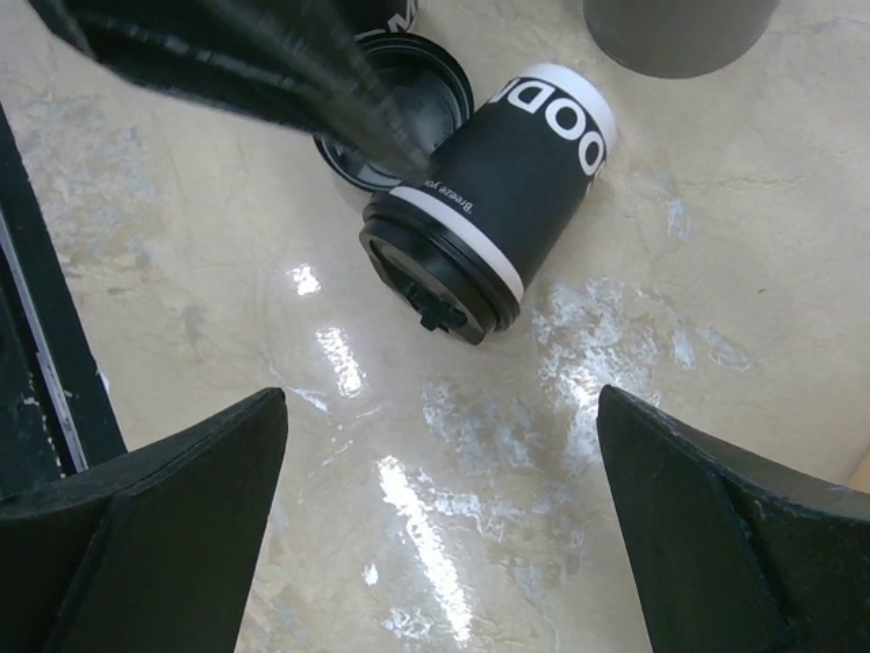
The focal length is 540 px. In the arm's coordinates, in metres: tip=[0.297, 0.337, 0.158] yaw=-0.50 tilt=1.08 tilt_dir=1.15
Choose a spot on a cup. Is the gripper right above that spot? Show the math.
Cup: pixel (457, 241)
Going straight down, the gripper lands at: (483, 420)
Error right in the image ≈ -0.003 m
Error up in the image ≈ 0.069 m
Image right, in the arm's axes = (cos(yaw), sin(yaw)) = (cos(-0.50), sin(-0.50)) = (0.878, -0.479)
Image up, in the arm's axes = (-sin(yaw), cos(yaw)) = (0.479, 0.878)
Move = error right * image right + error up * image up = -0.003 * (0.878, -0.479) + 0.069 * (0.479, 0.878) = (0.030, 0.062) m
New position = tip + move = (0.297, 0.337) + (0.030, 0.062) = (0.327, 0.399) m
Length of the move = sqrt(0.030^2 + 0.062^2) = 0.069 m
Lined up (within 0.02 m)? 0.069 >= 0.02, so no
